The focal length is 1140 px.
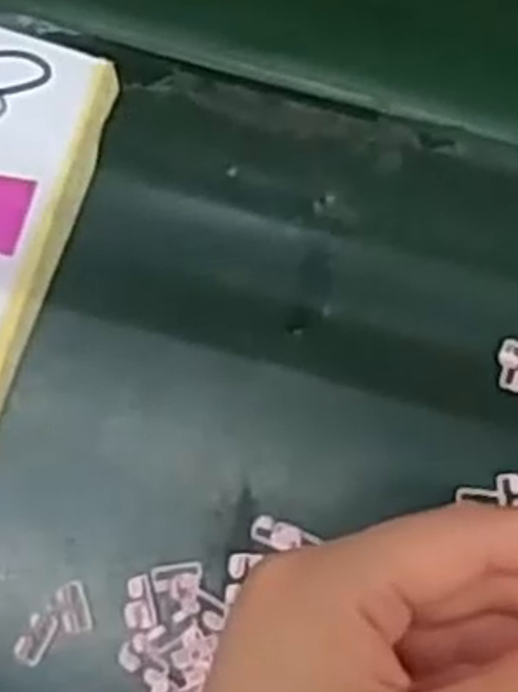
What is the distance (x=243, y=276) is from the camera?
360mm

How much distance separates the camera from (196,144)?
369mm

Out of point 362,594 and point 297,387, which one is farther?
point 297,387

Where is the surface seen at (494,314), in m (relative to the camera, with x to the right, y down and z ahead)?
(0.074, -0.010, 0.358)

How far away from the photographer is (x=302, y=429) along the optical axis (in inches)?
13.82

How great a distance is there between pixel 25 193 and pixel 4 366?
0.056 m

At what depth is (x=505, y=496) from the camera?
349mm

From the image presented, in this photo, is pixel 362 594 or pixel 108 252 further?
pixel 108 252

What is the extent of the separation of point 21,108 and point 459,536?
7.99 inches

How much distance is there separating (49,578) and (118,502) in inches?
1.17

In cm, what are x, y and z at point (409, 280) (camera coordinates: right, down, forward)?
(4.8, -2.1, 36.0)

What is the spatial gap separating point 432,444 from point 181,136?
5.01 inches

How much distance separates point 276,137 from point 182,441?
0.103 meters

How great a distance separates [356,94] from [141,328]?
4.31 inches

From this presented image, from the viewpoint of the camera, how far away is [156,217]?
0.364 metres

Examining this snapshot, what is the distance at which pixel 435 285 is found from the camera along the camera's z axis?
1.180 ft

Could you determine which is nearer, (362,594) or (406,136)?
(362,594)

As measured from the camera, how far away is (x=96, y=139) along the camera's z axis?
36.7 cm

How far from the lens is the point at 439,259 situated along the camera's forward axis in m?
0.361

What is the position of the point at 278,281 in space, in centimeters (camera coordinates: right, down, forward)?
(0.6, -2.0, 36.0)

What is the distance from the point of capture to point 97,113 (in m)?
0.367
